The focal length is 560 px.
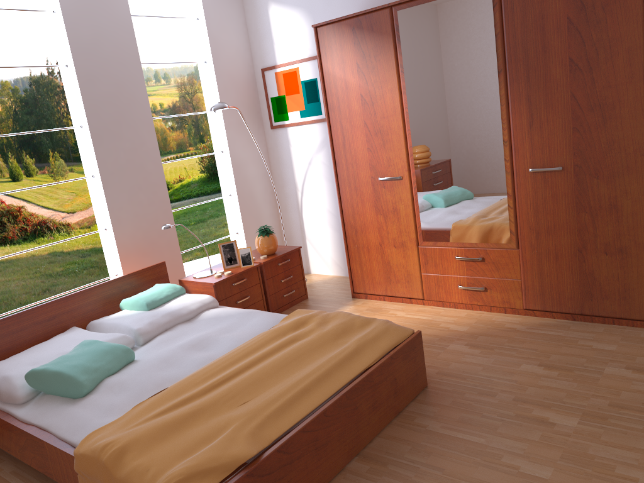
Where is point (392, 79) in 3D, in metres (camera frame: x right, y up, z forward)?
(0.45, 1.04, 3.58)

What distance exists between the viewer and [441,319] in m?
3.59

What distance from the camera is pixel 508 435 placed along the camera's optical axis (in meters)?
2.29

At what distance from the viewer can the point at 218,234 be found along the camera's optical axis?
6.66 meters

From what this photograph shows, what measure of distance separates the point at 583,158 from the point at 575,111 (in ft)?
0.83

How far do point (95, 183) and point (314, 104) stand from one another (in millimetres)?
1820

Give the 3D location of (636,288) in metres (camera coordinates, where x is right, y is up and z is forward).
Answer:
(1.70, -0.26, 3.02)

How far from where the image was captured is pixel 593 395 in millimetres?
2487

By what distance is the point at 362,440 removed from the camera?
2340 millimetres

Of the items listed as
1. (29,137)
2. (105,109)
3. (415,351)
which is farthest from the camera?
(29,137)

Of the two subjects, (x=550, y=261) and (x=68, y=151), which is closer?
(x=550, y=261)

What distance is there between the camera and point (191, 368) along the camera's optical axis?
2.65 m

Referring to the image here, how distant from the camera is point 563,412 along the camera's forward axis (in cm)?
239

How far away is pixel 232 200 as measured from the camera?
4.80 m

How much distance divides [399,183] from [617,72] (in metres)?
1.43

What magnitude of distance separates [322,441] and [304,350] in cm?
54

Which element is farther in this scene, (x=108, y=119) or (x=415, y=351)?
(x=108, y=119)

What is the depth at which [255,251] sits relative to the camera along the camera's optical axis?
439cm

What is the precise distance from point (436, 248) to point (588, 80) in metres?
1.36

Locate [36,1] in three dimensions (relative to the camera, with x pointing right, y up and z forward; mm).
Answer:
(-2734, 2295, 5334)

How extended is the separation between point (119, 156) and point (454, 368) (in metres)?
2.63

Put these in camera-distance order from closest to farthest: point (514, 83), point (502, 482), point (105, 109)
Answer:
point (502, 482) < point (514, 83) < point (105, 109)

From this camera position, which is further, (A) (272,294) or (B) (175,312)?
(A) (272,294)
